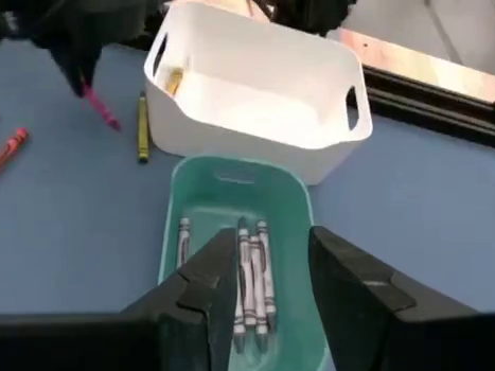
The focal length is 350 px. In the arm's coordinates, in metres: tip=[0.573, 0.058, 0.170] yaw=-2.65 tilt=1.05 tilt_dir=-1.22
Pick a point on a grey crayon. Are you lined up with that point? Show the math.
Grey crayon: at (262, 227)
Where the gripper would land if lowered vertically: (194, 363)
Gap right in the image ≈ 0.047 m
Gap up in the image ≈ 0.105 m
Image right, in the arm's axes = (cos(yaw), sin(yaw)) = (cos(-2.65), sin(-2.65)) = (-0.882, -0.472)
Image up, in the arm's axes = (-sin(yaw), cos(yaw)) = (0.472, -0.882)
Move = gap right × image right + gap up × image up = 0.047 × (-0.882, -0.472) + 0.105 × (0.472, -0.882) = (0.008, -0.115) m
New position = tip + move = (0.573, 0.058) + (0.008, -0.115) = (0.581, -0.057) m
Length of the move = √(0.008² + (-0.115)²) = 0.115 m
Lined up (within 0.02 m)? 0.115 ≥ 0.02, so no
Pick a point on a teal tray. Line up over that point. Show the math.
Teal tray: at (227, 189)
Where the gripper would land if lowered vertically: (194, 363)
Gap right in the image ≈ 0.012 m
Gap up in the image ≈ 0.125 m
Image right, in the arm's axes = (cos(yaw), sin(yaw)) = (cos(-2.65), sin(-2.65)) = (-0.882, -0.472)
Image up, in the arm's axes = (-sin(yaw), cos(yaw)) = (0.472, -0.882)
Move = gap right × image right + gap up × image up = 0.012 × (-0.882, -0.472) + 0.125 × (0.472, -0.882) = (0.048, -0.116) m
New position = tip + move = (0.573, 0.058) + (0.048, -0.116) = (0.621, -0.058) m
Length of the move = √(0.048² + (-0.116)²) = 0.126 m
Lined up before moving (within 0.02 m)? 0.126 ≥ 0.02, so no
